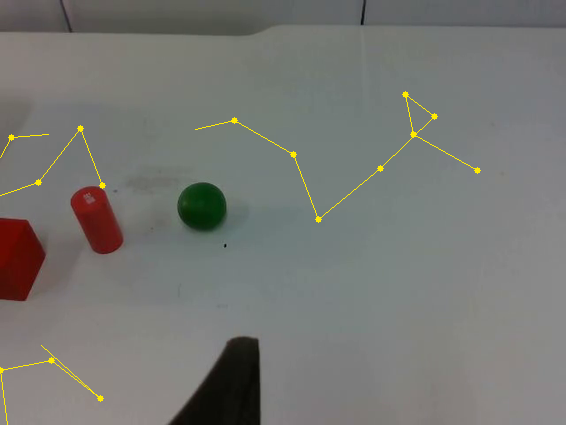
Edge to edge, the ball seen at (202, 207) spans 4 cm.
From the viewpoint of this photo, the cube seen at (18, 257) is 43 cm away.
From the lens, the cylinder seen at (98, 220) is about 45 cm away.
